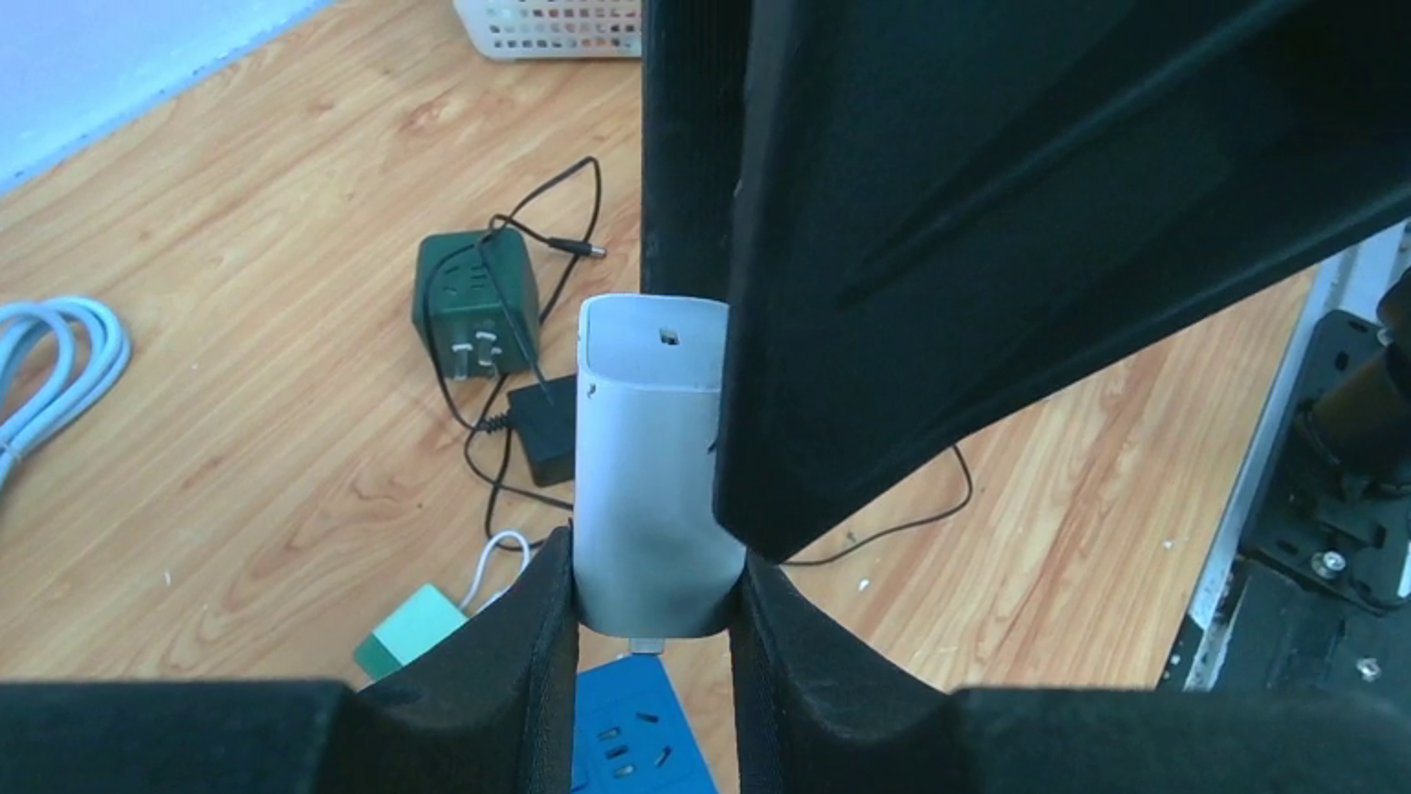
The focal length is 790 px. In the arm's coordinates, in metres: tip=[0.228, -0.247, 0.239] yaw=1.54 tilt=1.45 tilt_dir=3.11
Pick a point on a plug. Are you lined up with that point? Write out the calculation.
Plug: at (655, 459)
Going straight down, the gripper lands at: (664, 546)
Error right in the image ≈ -0.002 m
Error up in the image ≈ -0.010 m (measured parallel to the ground, though from here the point appears above the landing spot)
Image right, in the arm's axes = (cos(yaw), sin(yaw)) = (cos(1.54), sin(1.54)) = (0.031, 1.000)
Image up, in the arm's axes = (-sin(yaw), cos(yaw)) = (-1.000, 0.031)
Move = error right × image right + error up × image up = -0.002 × (0.031, 1.000) + (-0.010) × (-1.000, 0.031) = (0.010, -0.002) m
New position = tip + move = (0.228, -0.247) + (0.010, -0.002) = (0.238, -0.249) m
Distance to move = √(0.010² + (-0.002)²) = 0.010 m
Lined up (within 0.02 m)? 0.010 < 0.02, so yes
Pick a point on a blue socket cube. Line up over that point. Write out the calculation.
Blue socket cube: at (633, 767)
Going straight down, the gripper lands at: (664, 546)
Error right in the image ≈ -0.009 m
Error up in the image ≈ -0.012 m
Image right, in the arm's axes = (cos(yaw), sin(yaw)) = (cos(1.54), sin(1.54)) = (0.031, 1.000)
Image up, in the arm's axes = (-sin(yaw), cos(yaw)) = (-1.000, 0.031)
Move = error right × image right + error up × image up = -0.009 × (0.031, 1.000) + (-0.012) × (-1.000, 0.031) = (0.012, -0.009) m
New position = tip + move = (0.228, -0.247) + (0.012, -0.009) = (0.240, -0.256) m
Distance to move = √(0.012² + (-0.009)²) = 0.015 m
Already lined up (within 0.02 m)? 0.015 < 0.02, so yes
